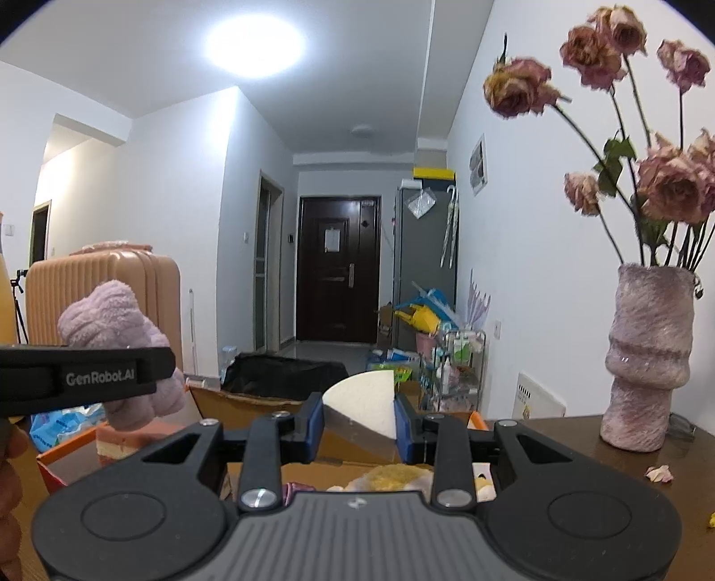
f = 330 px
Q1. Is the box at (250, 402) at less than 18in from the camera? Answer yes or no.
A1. Yes.

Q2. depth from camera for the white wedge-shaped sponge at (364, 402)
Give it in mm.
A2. 136mm.

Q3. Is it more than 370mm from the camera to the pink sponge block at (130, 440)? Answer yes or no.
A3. No.

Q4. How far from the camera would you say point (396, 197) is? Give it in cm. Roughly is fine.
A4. 281cm.

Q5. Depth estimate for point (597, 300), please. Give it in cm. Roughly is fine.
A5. 74cm.

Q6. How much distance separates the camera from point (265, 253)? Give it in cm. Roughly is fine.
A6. 380cm.

